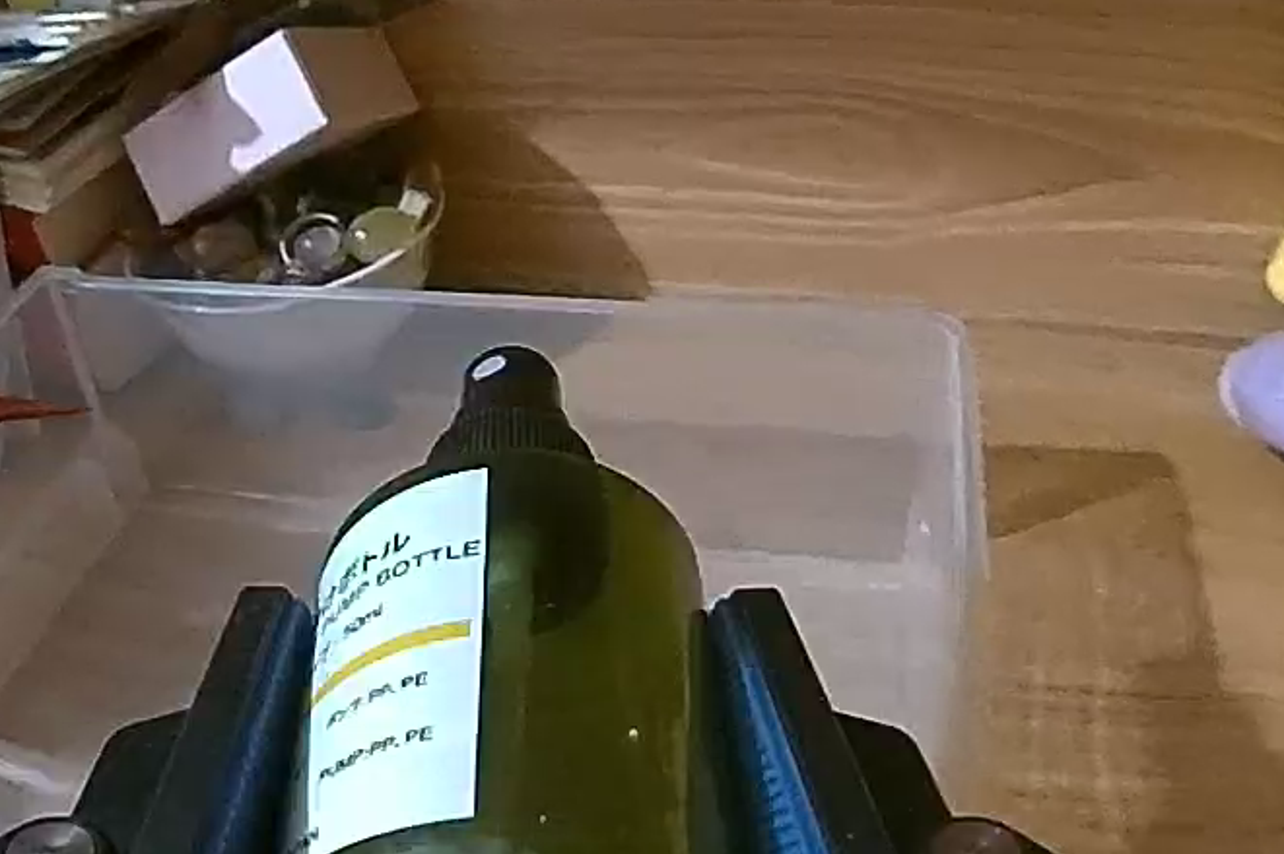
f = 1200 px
The span of the storage box at 309,88 from edge to edge is 3.8 cm.
At its longest, the storage box at 309,88 measures roughly 9.2 cm.
